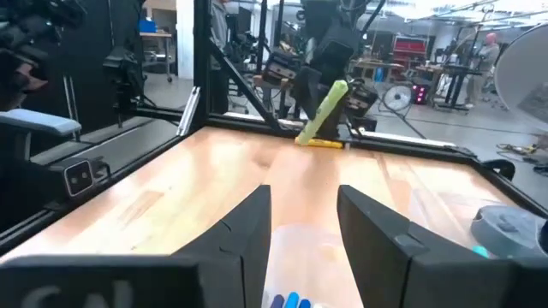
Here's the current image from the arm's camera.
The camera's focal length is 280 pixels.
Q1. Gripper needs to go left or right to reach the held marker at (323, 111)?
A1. Right, I think.

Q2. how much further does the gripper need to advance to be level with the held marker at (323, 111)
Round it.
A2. Roughly 30cm ahead of the tips.

